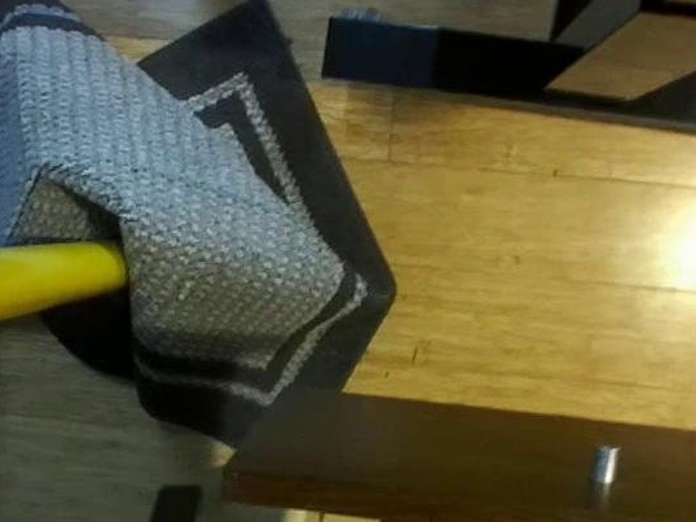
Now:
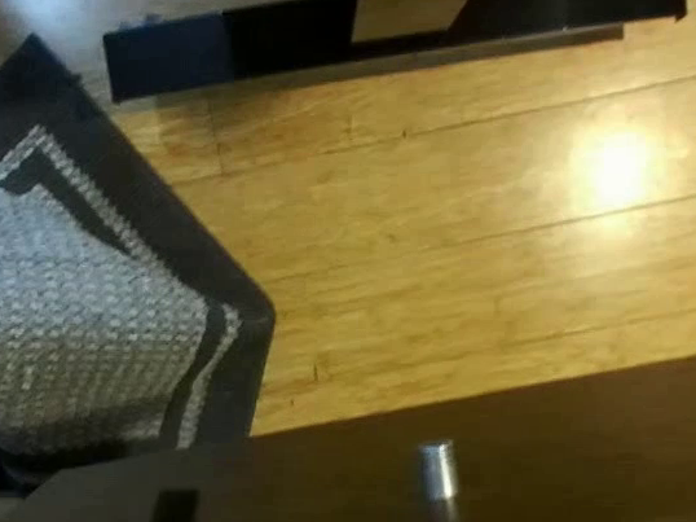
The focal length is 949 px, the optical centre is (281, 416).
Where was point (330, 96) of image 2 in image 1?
[502, 122]
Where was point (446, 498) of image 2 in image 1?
[605, 482]
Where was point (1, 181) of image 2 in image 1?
[198, 112]
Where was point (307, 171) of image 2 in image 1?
[461, 180]
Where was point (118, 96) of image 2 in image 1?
[326, 73]
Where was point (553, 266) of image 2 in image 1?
[647, 324]
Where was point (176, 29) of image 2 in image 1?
[394, 30]
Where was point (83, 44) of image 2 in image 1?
[302, 14]
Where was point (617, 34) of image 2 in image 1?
out of view
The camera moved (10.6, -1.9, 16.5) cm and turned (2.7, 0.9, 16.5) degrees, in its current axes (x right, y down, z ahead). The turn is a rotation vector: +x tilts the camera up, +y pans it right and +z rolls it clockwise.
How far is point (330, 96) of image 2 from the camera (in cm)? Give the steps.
Match in image 1: (502, 122)
Lens distortion: small
Corrected for the turn = (502, 122) rotated by (-2.7, -0.9, -16.5) degrees = (399, 123)
Disparity in x = 399 − 330 = 69 px
Pixels from centre = 399 − 281 = 118 px
Depth = (focal length × move right − pixels from centre × move ahead) ÷ disparity = (949 × 10.6 − 118 × 16.5) ÷ 69 = (10059.4 − 1947) ÷ 69 = 8112.4 ÷ 69 = 117.6 cm
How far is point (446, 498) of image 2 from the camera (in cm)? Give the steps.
Match in image 1: (605, 482)
Lens distortion: small
Corrected for the turn = (605, 482) rotated by (-2.7, -0.9, -16.5) degrees = (601, 434)
Disparity in x = 601 − 446 = 155 px
Pixels from centre = 601 − 281 = 320 px
Depth = (focal length × move right − pixels from centre × move ahead) ÷ disparity = (949 × 10.6 − 320 × 16.5) ÷ 155 = (10059.4 − 5280) ÷ 155 = 4779.4 ÷ 155 = 30.8 cm
